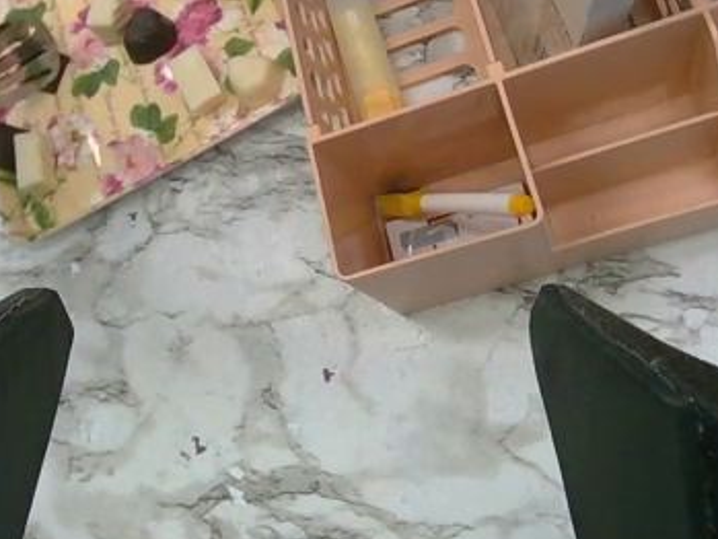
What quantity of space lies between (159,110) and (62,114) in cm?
7.1

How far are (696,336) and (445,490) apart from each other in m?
0.13

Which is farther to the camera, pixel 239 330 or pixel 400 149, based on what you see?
pixel 239 330

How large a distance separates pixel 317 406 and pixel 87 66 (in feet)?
0.85

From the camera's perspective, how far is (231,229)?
44.2cm

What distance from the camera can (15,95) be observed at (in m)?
0.47

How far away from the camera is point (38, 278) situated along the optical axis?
47.6cm

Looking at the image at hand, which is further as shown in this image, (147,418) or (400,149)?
(147,418)

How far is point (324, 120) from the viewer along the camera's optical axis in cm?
36.3

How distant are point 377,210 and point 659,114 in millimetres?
138

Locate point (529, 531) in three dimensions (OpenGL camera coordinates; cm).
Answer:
(7.4, -11.4, -36.5)

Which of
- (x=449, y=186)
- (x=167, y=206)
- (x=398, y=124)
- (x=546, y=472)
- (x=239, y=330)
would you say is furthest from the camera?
(x=167, y=206)

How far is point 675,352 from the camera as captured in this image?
108mm

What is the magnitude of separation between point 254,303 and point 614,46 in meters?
0.22

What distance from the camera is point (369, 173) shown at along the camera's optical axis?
1.229ft

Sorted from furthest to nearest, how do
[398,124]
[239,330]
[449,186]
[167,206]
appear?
[167,206]
[239,330]
[449,186]
[398,124]

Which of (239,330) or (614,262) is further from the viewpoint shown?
(239,330)

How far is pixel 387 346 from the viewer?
401 mm

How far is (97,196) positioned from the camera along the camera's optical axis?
471mm

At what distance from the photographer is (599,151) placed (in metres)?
0.33

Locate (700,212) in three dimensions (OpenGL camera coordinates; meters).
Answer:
(0.140, 0.024, -0.335)

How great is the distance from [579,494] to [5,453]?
0.285 feet

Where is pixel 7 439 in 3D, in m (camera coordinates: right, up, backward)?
(-0.053, -0.026, -0.122)
